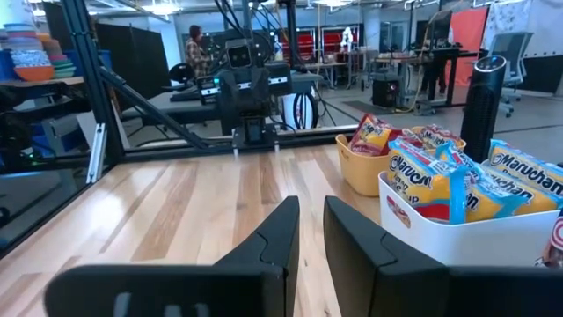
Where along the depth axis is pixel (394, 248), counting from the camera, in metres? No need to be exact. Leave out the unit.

0.07

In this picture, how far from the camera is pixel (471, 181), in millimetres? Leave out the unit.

275

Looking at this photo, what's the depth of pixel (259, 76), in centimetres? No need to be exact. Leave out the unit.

56

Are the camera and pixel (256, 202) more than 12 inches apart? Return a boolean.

True

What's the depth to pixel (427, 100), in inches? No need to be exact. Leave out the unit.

173

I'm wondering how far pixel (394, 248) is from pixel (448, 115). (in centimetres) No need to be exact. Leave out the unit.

459

